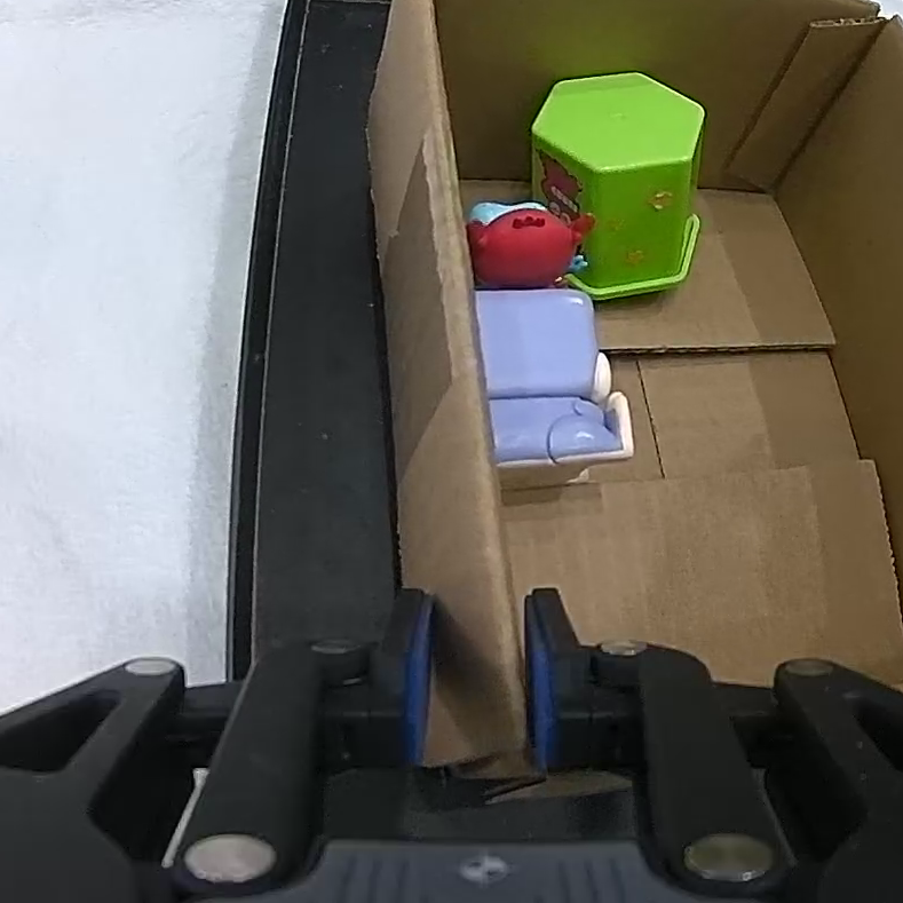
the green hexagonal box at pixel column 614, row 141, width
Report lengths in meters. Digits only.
0.047
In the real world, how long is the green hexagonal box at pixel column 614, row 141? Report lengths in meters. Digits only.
0.069
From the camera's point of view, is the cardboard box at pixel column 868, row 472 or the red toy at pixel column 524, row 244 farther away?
cardboard box
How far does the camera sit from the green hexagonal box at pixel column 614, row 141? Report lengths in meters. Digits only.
0.230
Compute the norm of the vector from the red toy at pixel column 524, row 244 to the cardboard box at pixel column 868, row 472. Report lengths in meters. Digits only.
0.138
